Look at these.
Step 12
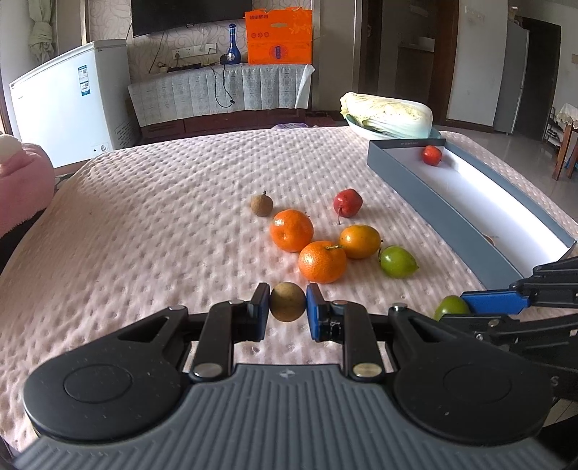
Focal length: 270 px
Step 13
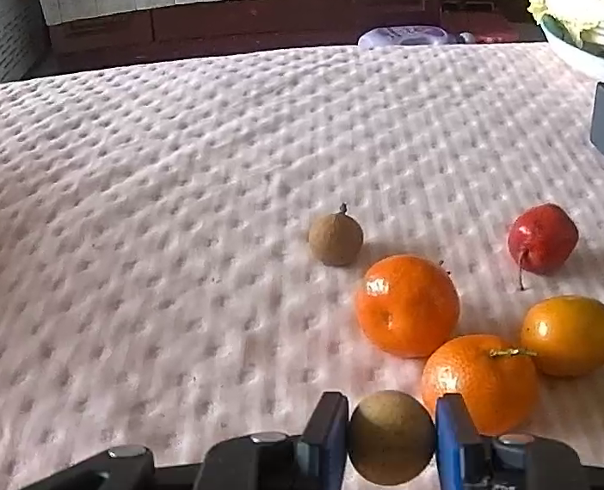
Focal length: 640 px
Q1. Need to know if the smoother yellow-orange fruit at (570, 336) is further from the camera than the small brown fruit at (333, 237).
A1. no

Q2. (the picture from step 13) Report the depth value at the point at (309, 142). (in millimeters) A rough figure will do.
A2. Looks like 407 mm.

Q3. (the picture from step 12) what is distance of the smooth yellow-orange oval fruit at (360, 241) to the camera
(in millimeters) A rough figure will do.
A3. The depth is 238 mm.

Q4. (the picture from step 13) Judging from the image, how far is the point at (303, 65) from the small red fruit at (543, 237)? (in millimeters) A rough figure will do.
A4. Somewhere around 299 mm.

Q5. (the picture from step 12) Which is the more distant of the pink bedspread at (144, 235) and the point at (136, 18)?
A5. the point at (136, 18)

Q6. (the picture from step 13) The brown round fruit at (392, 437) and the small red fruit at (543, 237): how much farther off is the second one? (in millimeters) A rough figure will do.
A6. It's 137 mm deeper.

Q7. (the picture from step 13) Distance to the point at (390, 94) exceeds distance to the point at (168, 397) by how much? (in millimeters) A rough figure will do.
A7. Just about 217 mm.

